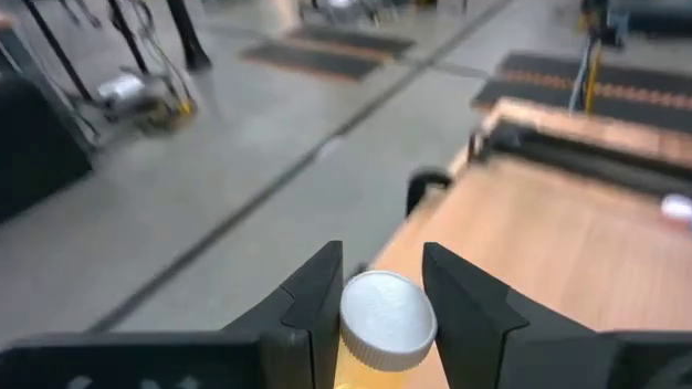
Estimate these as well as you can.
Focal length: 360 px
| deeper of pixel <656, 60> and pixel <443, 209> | pixel <656, 60> |
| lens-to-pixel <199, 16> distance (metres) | 4.4 |
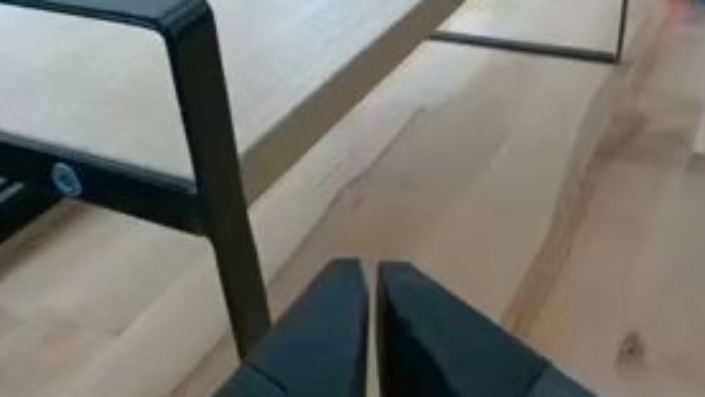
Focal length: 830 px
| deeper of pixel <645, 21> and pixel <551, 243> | pixel <645, 21> |
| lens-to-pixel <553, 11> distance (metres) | 0.4 |
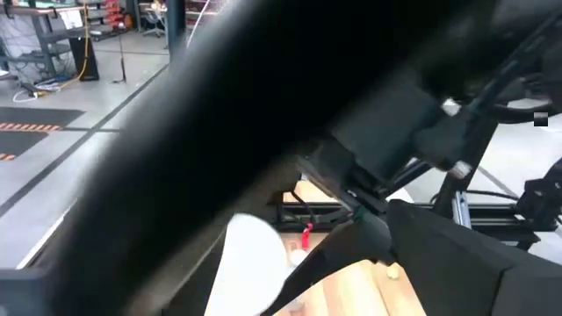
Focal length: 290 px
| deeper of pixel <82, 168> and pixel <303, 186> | pixel <82, 168> |
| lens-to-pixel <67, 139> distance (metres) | 2.4 |
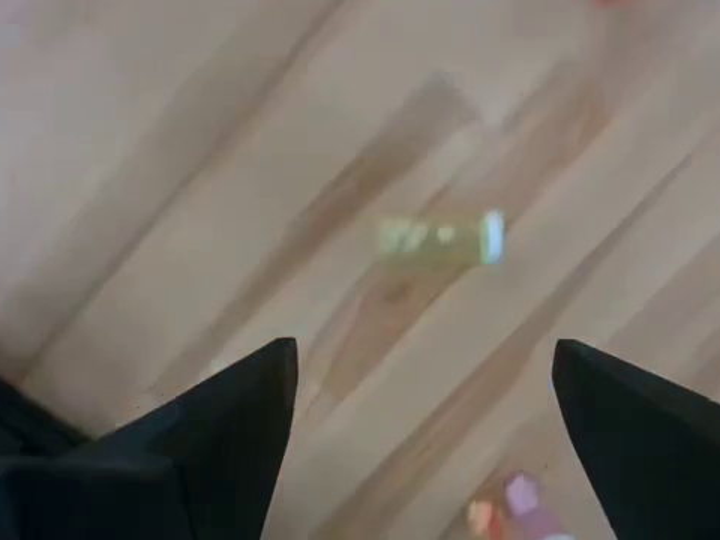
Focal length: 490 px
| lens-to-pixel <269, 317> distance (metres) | 0.3 |
